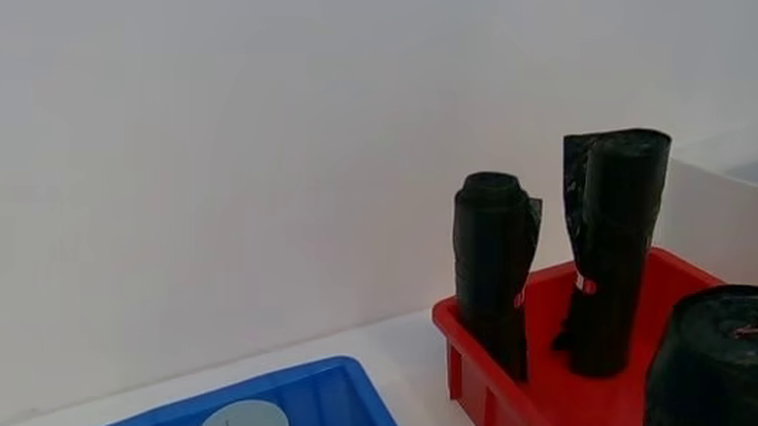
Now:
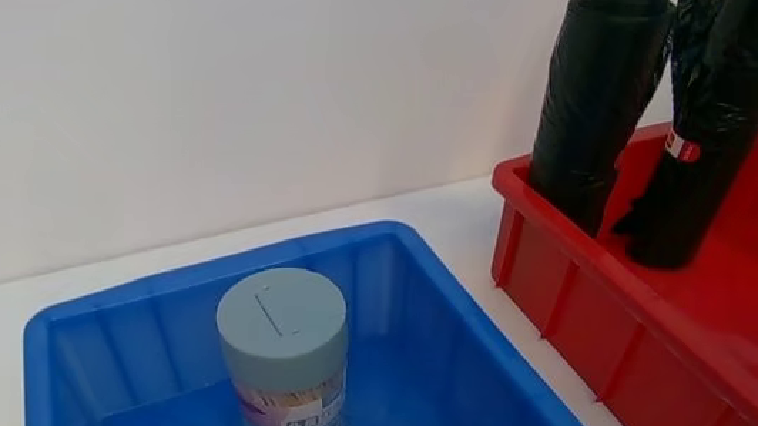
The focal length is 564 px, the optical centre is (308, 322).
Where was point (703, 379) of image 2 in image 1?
out of view
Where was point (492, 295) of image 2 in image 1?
[449, 406]
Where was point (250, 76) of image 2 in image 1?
[244, 245]
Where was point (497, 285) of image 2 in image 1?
[452, 398]
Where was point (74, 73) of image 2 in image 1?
[114, 255]
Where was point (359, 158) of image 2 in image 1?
[341, 296]
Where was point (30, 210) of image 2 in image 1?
[82, 353]
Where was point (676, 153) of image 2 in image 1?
[580, 286]
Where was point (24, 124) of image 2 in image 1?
[78, 293]
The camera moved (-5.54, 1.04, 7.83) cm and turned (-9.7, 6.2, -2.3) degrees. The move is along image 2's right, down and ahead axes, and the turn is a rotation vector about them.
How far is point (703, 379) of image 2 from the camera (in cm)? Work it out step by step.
In image 1: out of view, so can't triangulate
Depth by eye ≈ 20.4 cm
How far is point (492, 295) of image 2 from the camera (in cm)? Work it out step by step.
In image 1: (449, 406)
Lens distortion: small
Corrected for the turn = (449, 406) rotated by (9.7, -6.2, 2.3) degrees = (383, 313)
Disparity in x = 383 - 492 = -109 px
Pixels from centre = 383 - 308 = 75 px
Depth = (focal length × move right - pixels from centre × move ahead) / disparity = (564 × (-5.54) - 75 × 7.83) / (-109) = (-3124.56 - 587.25) / (-109) = -3711.81 / (-109) = 34.1 cm
